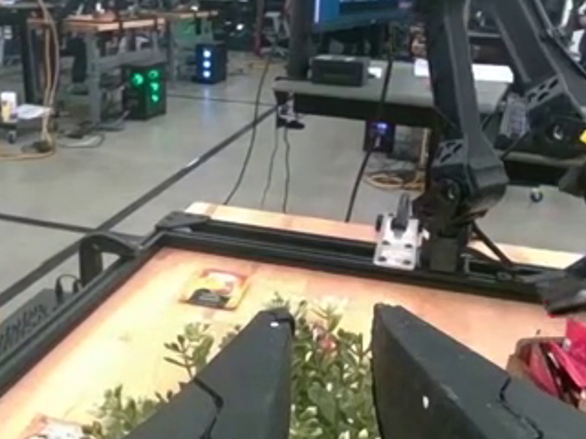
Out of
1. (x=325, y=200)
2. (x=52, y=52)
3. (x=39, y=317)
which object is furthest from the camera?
(x=52, y=52)

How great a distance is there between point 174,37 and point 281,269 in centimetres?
544.0

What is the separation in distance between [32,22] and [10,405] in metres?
4.494

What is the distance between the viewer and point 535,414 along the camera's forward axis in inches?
2.54

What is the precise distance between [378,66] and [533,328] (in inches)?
35.72

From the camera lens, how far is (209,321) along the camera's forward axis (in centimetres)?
63.0

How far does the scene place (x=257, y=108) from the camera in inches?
196.79

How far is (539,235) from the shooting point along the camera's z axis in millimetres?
3138

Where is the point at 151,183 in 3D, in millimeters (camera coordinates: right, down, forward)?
(-875, -220, 3619)

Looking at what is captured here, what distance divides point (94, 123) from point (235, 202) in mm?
1936

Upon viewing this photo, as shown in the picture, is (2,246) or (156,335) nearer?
(156,335)

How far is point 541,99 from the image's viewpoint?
0.588 m

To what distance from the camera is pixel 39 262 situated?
258.4 centimetres

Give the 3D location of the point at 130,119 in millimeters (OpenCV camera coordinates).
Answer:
(-1412, -869, 5099)

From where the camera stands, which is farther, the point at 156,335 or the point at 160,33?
the point at 160,33

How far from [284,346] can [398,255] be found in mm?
683

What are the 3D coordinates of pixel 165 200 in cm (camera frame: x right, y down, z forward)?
(-72.7, -11.0, 335.4)

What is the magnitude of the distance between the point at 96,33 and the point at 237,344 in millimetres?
5155

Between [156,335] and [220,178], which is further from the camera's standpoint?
[220,178]

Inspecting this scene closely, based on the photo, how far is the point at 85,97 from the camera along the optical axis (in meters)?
4.838

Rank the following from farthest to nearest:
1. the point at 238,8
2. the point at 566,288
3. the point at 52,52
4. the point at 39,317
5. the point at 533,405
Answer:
the point at 238,8 > the point at 52,52 > the point at 39,317 > the point at 566,288 > the point at 533,405

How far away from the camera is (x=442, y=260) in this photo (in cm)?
73.1

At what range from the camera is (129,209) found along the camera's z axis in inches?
125.36
